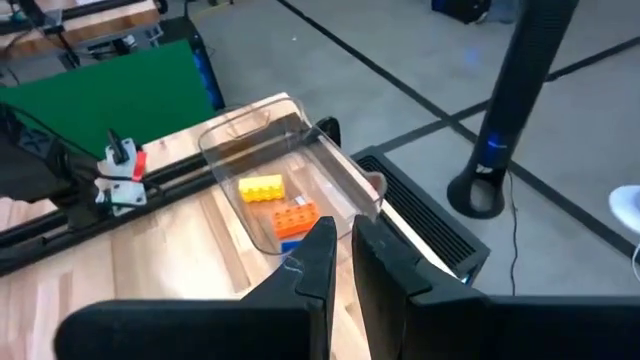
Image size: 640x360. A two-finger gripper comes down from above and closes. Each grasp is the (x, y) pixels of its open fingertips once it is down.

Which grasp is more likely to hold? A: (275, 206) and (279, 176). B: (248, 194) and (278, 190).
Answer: A

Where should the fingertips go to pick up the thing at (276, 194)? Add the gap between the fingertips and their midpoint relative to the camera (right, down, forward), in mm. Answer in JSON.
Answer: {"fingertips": [[237, 196], [289, 189]], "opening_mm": 82, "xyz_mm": [-87, 25, 517]}

